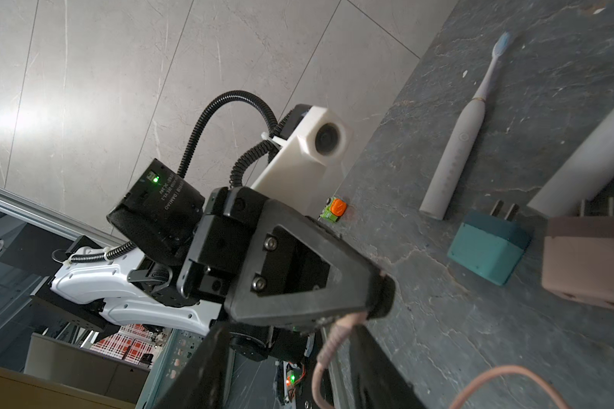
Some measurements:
Input: Does a push to the left in the image carry the teal charging adapter at [490, 243] away from or toward the brown adapter at [585, 252]? Answer in JSON.
Output: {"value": "away from"}
Input: To avoid crossing, the arm entering from the image's left edge should take which object, the brown adapter at [585, 252] or the teal charging adapter at [490, 243]? Answer in JSON.
Output: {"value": "the teal charging adapter"}
